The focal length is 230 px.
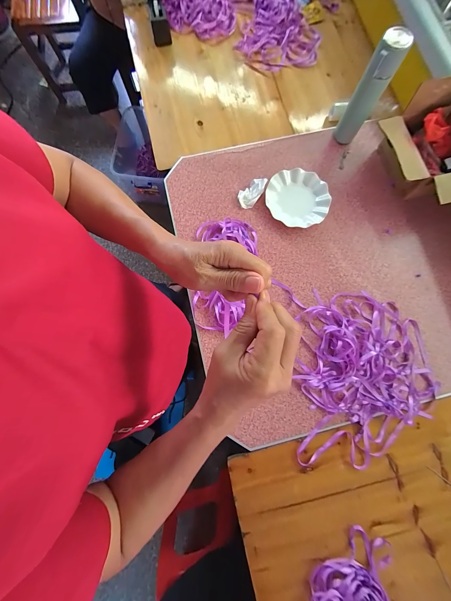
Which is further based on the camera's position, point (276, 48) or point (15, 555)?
point (276, 48)

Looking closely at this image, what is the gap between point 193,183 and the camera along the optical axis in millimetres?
699

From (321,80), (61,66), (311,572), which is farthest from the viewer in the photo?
(61,66)

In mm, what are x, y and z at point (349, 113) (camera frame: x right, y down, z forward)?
(349, -527, 648)

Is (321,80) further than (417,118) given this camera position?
Yes

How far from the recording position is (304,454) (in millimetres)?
564

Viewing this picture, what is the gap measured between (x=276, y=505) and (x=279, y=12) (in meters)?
1.546

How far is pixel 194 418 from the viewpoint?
236 mm

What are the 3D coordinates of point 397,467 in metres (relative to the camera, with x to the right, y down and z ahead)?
(0.419, 0.405, 0.559)

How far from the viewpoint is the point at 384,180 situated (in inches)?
27.30

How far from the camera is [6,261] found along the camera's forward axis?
159 millimetres

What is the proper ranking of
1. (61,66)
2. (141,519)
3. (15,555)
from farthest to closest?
(61,66)
(141,519)
(15,555)

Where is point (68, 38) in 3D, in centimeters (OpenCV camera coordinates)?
(-103.1, -171.8, 150.9)

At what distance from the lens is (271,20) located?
0.827m

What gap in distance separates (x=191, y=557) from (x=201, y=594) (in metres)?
0.113

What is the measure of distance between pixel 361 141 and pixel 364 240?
13.03 inches

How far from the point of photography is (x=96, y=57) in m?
1.211

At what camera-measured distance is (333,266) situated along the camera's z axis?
651 mm

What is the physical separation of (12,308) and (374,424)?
733 millimetres

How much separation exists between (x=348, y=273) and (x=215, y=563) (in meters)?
1.047

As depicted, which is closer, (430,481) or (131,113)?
(430,481)

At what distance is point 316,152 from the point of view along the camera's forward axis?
718 mm

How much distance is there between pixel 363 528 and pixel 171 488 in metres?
0.577
